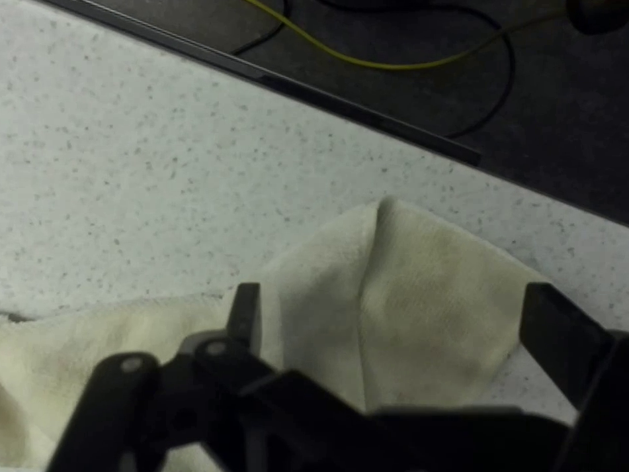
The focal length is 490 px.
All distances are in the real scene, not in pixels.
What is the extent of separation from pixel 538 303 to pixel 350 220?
7.4 centimetres

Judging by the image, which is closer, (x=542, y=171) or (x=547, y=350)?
(x=547, y=350)

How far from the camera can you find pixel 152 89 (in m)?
0.185

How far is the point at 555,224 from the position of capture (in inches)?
7.88

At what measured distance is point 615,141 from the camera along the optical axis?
1.029 m

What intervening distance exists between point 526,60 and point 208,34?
0.643m

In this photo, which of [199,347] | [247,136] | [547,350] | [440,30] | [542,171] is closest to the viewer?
[199,347]

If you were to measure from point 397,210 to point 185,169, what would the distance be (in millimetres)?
87

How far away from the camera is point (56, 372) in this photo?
8.10 inches

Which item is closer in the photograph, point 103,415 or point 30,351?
point 103,415

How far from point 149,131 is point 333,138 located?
73mm

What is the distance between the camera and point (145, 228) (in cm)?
20.1

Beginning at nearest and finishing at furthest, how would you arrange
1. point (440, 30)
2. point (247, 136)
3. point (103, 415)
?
point (103, 415)
point (247, 136)
point (440, 30)

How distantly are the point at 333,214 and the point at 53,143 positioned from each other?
11.7cm

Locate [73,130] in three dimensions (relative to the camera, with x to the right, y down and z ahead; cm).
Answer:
(-9.6, -4.2, 19.0)

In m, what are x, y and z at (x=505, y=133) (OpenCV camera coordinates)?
(0.396, -0.213, 1.024)

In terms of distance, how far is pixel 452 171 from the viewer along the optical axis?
19.4cm

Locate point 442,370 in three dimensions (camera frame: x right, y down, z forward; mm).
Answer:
(57, 60, 220)

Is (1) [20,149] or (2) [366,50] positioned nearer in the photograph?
(1) [20,149]

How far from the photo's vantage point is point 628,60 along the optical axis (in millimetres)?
984

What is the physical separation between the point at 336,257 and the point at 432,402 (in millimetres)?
87

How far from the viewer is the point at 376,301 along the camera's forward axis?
21.0 cm

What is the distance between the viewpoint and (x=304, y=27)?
974 mm
